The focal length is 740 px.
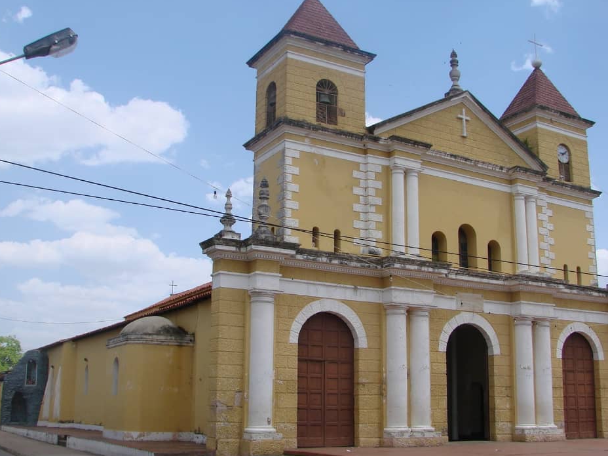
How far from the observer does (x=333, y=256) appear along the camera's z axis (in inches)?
782

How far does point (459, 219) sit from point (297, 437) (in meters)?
8.56

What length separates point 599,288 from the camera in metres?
25.1

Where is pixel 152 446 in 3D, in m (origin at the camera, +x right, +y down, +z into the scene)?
(-3.92, 5.67, 19.18)

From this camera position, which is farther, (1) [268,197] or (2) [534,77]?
(2) [534,77]

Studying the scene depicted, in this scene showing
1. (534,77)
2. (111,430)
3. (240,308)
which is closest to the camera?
(240,308)

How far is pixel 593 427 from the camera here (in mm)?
24527

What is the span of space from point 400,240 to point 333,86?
5.04m

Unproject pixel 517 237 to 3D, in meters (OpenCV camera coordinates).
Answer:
(6.94, 0.31, 23.91)

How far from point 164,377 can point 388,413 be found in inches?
260

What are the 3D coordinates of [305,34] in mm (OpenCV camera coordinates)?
(48, -5633, 21378)

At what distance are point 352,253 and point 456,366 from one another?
7460 millimetres

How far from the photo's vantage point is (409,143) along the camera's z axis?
2182 centimetres

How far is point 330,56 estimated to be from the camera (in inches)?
863

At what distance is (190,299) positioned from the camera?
2257 cm

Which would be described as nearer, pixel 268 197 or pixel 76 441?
pixel 268 197

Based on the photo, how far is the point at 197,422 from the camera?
69.9 ft

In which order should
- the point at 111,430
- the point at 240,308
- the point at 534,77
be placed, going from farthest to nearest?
the point at 534,77 > the point at 111,430 > the point at 240,308

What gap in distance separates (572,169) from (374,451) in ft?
45.6

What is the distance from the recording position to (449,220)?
22.8 meters

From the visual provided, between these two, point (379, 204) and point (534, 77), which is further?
point (534, 77)

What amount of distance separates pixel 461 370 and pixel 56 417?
18.5m

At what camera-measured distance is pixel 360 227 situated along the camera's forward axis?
21254 mm
